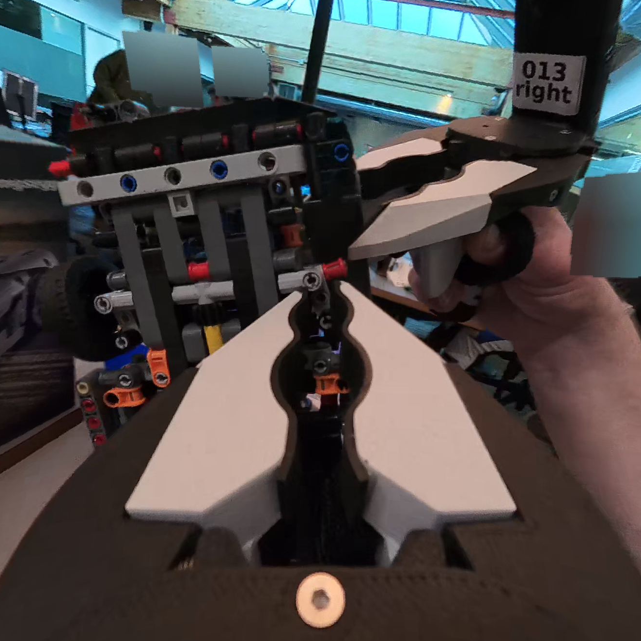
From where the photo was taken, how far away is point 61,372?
0.392 m

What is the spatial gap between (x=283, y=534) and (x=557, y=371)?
0.200 m

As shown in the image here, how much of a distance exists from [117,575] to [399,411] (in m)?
0.055

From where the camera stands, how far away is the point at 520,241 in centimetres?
19.0

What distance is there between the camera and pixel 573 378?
23.9 cm

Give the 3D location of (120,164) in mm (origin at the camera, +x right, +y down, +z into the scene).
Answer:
(-67, -52, 132)

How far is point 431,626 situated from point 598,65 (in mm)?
248

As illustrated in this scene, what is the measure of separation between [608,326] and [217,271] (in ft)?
0.728

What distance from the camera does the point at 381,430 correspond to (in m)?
0.077

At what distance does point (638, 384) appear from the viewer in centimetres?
22.6

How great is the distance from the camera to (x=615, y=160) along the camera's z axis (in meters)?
4.851

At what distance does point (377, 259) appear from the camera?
0.651 ft

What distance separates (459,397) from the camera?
85mm

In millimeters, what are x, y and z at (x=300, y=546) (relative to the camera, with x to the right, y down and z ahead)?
(-7, 84, 142)

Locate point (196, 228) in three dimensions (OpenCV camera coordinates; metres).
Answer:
(-0.043, -0.032, 0.139)

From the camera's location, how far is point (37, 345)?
35.5 centimetres
